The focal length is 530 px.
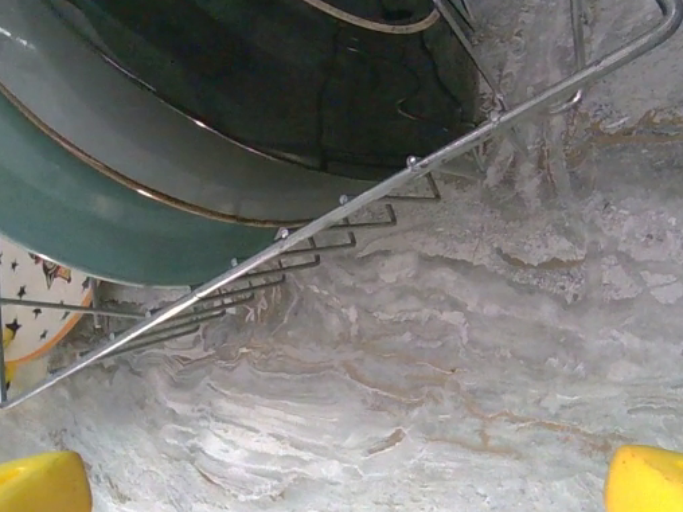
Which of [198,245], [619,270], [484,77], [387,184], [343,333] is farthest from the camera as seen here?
[343,333]

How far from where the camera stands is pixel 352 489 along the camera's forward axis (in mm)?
275

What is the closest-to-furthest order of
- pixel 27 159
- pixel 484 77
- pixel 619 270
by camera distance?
pixel 27 159 < pixel 619 270 < pixel 484 77

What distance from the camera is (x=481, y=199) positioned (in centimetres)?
26.5

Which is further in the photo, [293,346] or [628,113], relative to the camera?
[293,346]

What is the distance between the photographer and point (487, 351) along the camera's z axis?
249 mm

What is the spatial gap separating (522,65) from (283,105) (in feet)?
0.506

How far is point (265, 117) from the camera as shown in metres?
0.167

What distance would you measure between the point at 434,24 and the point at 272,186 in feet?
0.306

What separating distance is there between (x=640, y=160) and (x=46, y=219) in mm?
245

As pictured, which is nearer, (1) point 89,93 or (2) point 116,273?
(1) point 89,93

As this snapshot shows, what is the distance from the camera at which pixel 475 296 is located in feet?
0.846

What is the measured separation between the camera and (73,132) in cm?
17.6

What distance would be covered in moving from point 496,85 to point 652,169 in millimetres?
87

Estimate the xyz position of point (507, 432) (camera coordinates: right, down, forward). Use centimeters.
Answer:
(7.6, 8.1, 23.7)

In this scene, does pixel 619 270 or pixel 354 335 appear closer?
pixel 619 270

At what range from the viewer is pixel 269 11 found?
16.5cm

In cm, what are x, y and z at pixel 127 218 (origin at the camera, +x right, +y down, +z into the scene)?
(-9.0, -1.6, 22.0)

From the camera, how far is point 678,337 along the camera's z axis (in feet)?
0.679

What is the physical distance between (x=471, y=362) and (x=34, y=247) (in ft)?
0.637

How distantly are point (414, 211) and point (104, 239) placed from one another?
15.5 centimetres

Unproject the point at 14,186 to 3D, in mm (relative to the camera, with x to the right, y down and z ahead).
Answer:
(-121, -26, 193)

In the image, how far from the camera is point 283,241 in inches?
7.23
